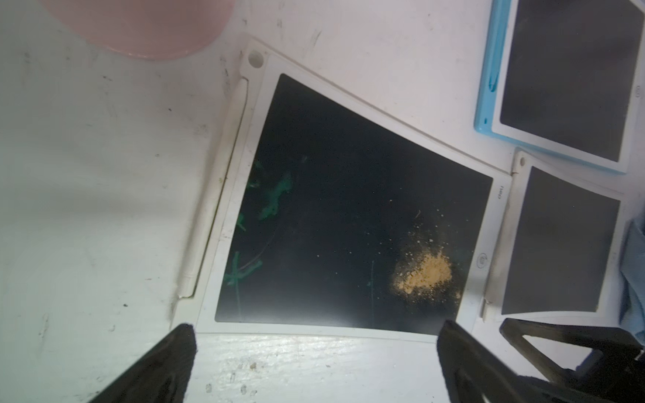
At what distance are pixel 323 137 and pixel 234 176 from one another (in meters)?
0.061

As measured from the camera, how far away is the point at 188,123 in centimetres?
13.2

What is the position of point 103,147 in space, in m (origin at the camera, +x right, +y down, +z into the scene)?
(-0.108, -0.025, 0.120)

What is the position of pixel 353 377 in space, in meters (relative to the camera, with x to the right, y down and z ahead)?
(0.024, 0.127, 0.197)

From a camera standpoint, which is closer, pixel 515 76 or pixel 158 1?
pixel 158 1

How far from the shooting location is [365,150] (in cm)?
17.6

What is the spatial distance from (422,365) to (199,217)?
0.722ft

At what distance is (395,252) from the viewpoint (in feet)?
0.647

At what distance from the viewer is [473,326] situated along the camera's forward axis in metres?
0.246

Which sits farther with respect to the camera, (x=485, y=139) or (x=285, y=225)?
(x=485, y=139)

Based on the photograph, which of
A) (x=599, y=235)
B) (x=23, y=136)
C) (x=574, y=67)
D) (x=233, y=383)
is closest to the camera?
(x=23, y=136)

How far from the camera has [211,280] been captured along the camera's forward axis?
14.6 cm

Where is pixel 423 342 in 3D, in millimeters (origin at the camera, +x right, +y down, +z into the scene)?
(88, 115, 222)

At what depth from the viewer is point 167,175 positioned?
13.2cm

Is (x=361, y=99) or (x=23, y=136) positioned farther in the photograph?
(x=361, y=99)

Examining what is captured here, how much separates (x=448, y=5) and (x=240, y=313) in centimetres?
25.7

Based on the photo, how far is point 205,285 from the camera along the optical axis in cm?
14.7

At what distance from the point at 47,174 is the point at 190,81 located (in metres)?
0.077

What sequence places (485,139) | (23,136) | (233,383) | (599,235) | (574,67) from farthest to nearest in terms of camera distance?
(599,235), (574,67), (485,139), (233,383), (23,136)

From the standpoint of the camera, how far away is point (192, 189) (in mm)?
138

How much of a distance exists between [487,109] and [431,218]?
10.1 cm

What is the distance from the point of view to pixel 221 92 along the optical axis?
136 millimetres
